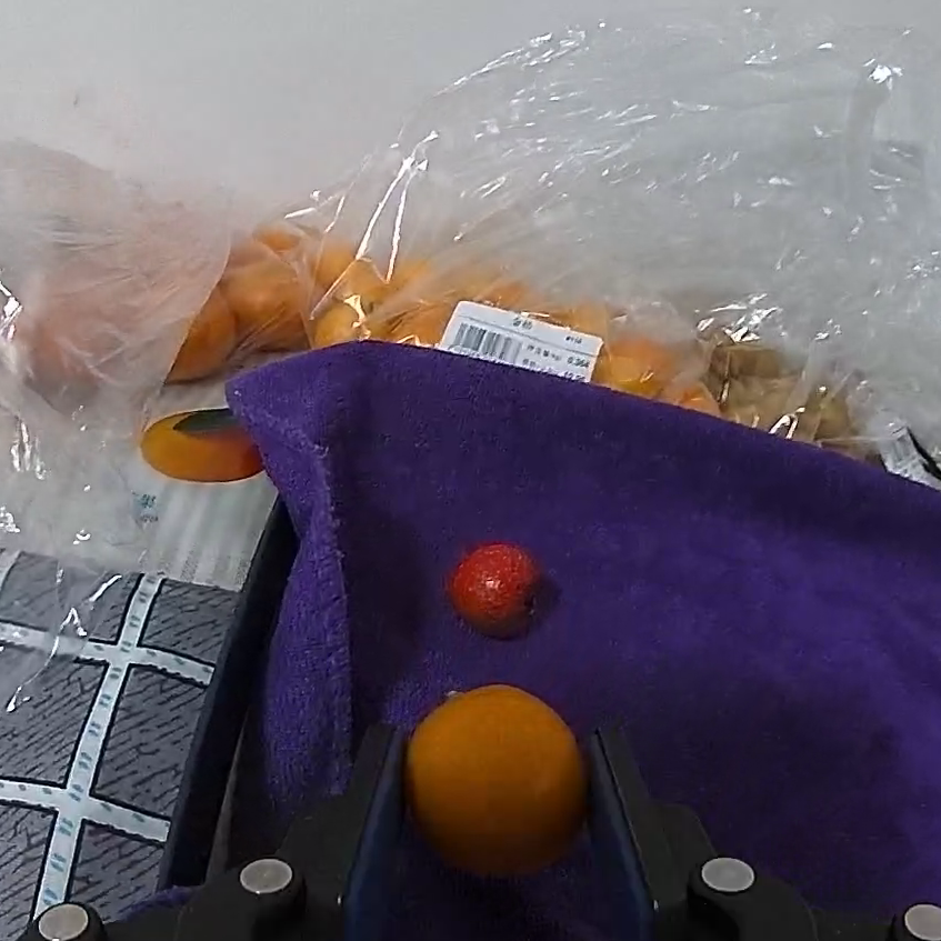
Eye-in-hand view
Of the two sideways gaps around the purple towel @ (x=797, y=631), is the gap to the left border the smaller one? no
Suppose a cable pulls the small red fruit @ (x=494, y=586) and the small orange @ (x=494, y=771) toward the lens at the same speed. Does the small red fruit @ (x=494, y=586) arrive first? no
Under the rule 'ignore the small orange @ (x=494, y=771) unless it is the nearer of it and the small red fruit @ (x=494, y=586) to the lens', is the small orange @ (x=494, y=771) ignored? no
